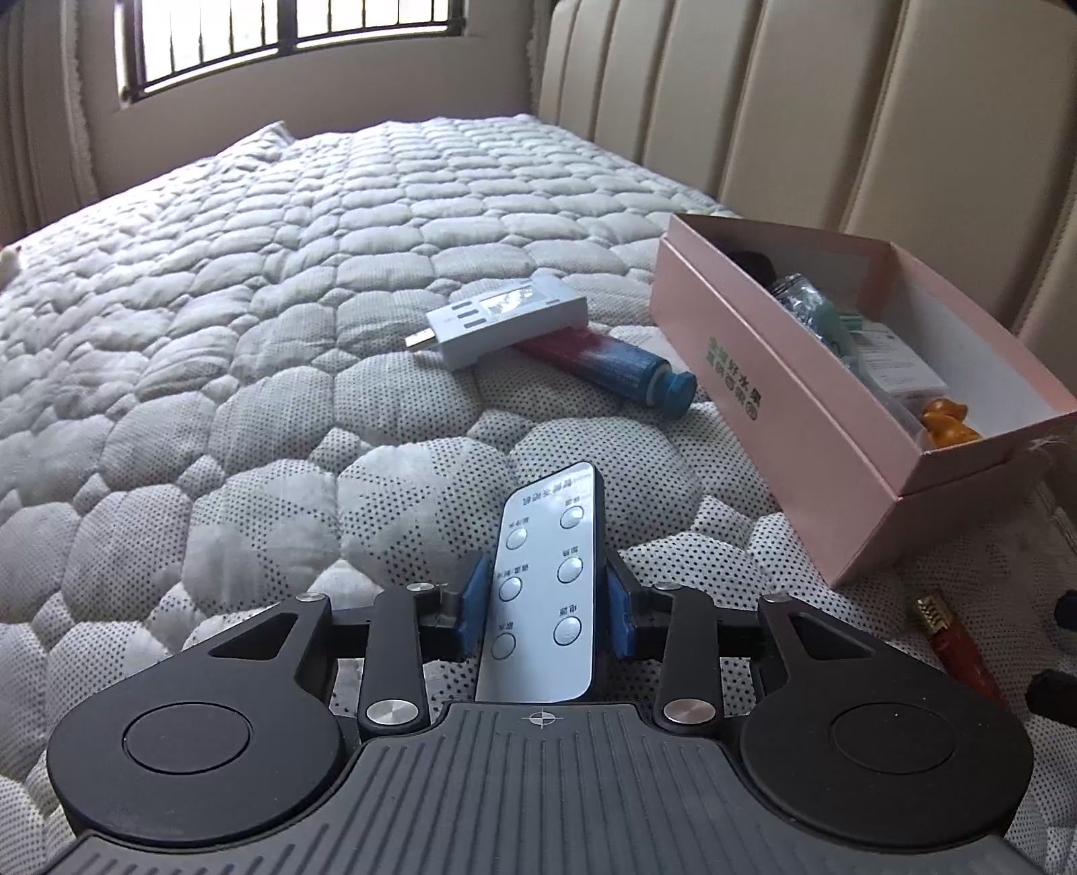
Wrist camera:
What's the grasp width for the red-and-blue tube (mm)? 27 mm.
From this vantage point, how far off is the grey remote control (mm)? 134 mm.
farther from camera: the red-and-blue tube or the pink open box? The red-and-blue tube.
